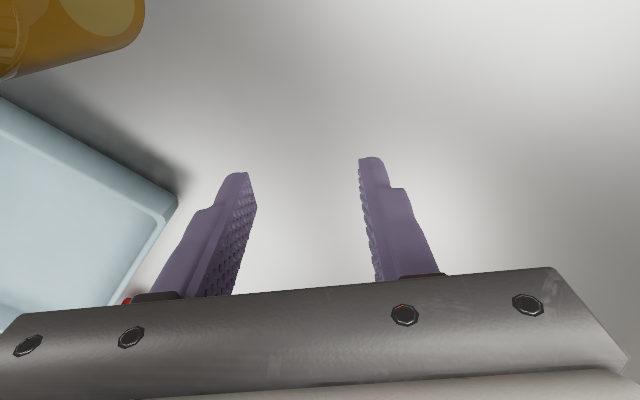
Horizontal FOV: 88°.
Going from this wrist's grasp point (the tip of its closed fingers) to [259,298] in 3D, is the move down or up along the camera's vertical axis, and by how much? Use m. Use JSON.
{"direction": "down", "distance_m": 0.027}

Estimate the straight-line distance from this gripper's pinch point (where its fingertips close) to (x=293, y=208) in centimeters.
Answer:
14.6

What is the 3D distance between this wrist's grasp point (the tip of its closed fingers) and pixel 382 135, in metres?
0.128

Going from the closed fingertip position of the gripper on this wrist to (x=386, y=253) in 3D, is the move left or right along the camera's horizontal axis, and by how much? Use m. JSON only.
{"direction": "right", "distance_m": 0.025}

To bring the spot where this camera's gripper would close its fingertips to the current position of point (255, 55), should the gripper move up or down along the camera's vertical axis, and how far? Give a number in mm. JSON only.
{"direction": "up", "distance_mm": 93}

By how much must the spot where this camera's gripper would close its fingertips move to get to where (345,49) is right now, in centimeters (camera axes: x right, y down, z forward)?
(2.4, -9.6, 7.5)

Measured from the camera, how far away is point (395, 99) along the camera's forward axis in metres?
0.245

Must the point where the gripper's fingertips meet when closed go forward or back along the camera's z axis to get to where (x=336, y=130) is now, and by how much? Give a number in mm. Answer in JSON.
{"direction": "forward", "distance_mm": 106}

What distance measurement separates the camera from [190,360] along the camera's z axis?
0.056 m

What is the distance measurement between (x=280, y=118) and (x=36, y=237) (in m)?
0.259

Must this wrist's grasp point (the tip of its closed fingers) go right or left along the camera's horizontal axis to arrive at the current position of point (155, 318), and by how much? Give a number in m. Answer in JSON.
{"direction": "left", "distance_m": 0.026}

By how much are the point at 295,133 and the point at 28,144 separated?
186mm

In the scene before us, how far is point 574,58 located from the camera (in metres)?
0.229

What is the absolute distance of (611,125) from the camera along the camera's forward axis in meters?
0.254

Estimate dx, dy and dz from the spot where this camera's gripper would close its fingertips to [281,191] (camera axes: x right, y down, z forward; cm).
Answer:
(-2.7, 0.0, 13.5)

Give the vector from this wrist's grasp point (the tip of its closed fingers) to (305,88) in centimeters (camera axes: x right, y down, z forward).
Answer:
(-0.4, -7.4, 8.9)

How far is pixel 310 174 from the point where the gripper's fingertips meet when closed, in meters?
0.127

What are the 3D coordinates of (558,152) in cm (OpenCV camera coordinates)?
(19.1, -3.8, 26.6)

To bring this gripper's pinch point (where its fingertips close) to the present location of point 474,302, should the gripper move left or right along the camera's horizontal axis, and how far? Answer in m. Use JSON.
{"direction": "right", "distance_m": 0.034}

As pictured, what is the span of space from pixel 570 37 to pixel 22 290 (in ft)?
1.754
